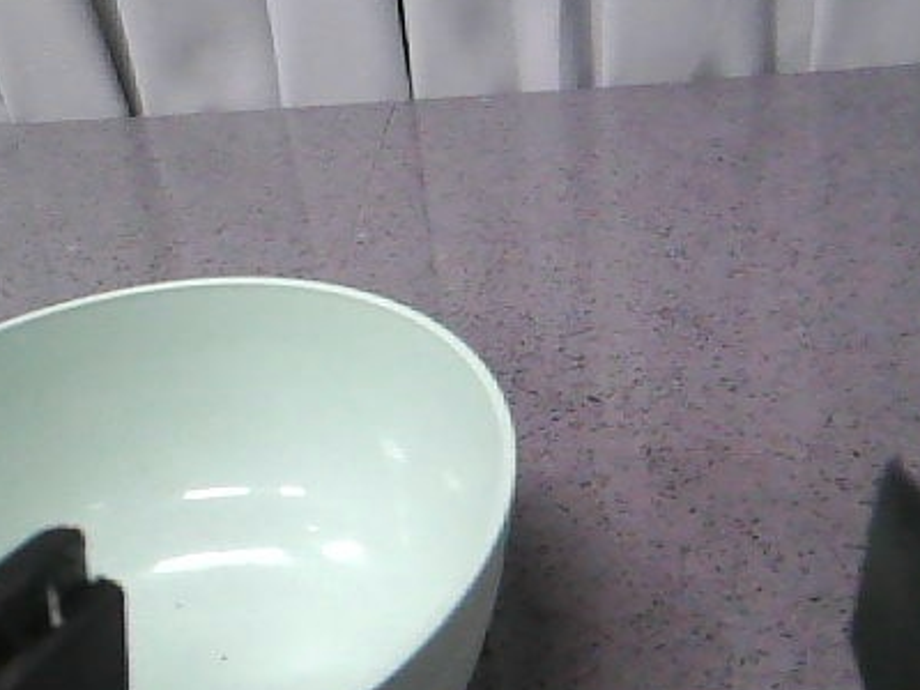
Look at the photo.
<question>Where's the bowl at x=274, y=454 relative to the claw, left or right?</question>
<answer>Left</answer>
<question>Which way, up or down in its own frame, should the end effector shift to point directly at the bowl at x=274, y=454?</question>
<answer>Down</answer>
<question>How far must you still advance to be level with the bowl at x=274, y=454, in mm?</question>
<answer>234 mm</answer>
